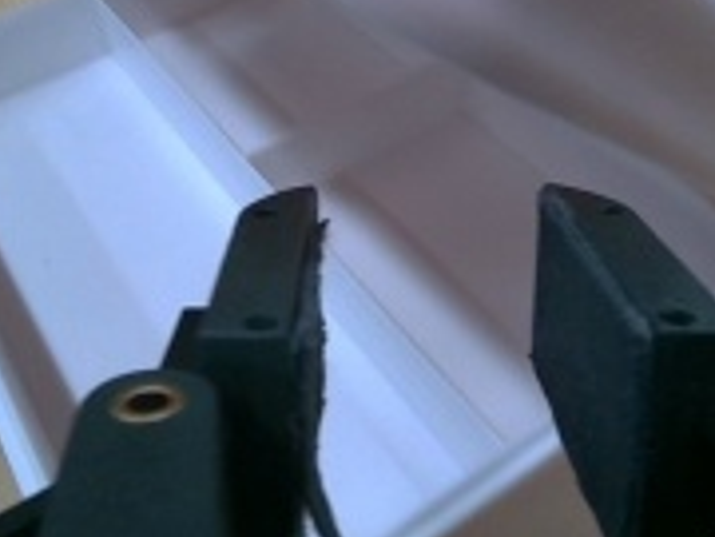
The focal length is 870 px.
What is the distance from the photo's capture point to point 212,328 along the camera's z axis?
7.5cm

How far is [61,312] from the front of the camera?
8.80 inches

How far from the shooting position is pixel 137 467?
64mm

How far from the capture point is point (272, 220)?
0.321 ft

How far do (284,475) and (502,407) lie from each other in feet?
0.408

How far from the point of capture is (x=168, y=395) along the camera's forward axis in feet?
0.237

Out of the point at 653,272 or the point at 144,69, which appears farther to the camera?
the point at 144,69

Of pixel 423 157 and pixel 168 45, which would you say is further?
pixel 168 45

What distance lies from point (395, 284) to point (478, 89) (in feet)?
0.227

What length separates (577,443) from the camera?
9.2cm

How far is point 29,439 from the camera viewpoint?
17.0 centimetres

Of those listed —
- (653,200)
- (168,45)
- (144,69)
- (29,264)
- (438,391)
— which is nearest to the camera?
(438,391)

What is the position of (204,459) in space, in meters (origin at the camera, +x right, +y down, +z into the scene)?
(-0.011, 0.014, 0.065)

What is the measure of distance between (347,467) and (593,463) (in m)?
0.109

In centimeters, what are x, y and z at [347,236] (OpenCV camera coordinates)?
(-0.3, -0.9, 22.8)

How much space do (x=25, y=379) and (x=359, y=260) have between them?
0.086 m

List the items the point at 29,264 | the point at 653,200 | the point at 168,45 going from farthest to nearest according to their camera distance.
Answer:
the point at 168,45, the point at 29,264, the point at 653,200

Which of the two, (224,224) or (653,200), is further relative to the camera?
(224,224)

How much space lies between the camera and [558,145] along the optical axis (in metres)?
0.230

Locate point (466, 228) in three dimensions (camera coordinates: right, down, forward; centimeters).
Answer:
(2.9, -1.1, 22.8)

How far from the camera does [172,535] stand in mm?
58

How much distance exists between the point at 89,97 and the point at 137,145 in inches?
1.21
